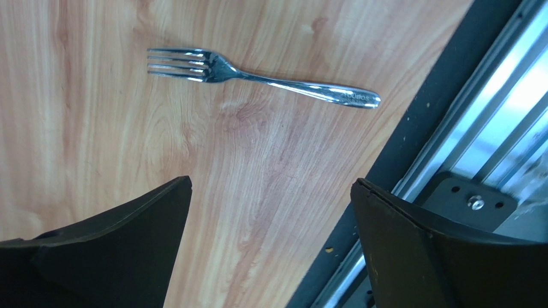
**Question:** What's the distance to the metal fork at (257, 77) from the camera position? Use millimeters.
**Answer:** 203 millimeters

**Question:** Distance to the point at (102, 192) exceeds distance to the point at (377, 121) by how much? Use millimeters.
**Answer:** 57 millimeters

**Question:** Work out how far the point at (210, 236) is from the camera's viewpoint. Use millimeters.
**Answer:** 283 millimeters

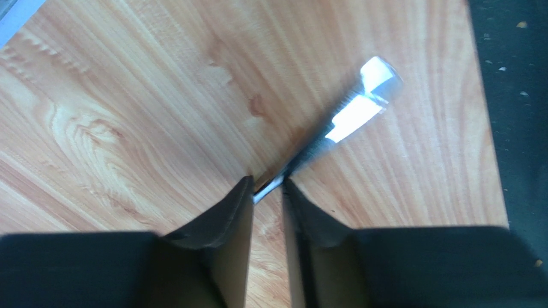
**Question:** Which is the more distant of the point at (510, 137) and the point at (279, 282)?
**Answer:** The point at (279, 282)

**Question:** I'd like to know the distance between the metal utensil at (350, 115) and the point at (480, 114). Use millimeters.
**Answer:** 53 millimeters

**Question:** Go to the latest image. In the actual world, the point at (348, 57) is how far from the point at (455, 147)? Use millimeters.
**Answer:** 66 millimeters

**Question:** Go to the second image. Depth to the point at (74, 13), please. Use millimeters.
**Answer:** 109 millimeters

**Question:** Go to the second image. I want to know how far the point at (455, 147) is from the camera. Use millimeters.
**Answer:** 124 millimeters

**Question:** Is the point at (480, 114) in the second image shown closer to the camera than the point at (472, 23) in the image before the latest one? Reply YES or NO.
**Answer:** YES

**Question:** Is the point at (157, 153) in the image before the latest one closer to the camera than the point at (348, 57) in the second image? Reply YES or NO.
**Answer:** NO

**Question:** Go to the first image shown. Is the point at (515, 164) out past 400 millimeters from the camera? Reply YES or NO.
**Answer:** NO

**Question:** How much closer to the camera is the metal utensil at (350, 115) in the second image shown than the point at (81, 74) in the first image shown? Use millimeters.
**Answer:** 94 millimeters

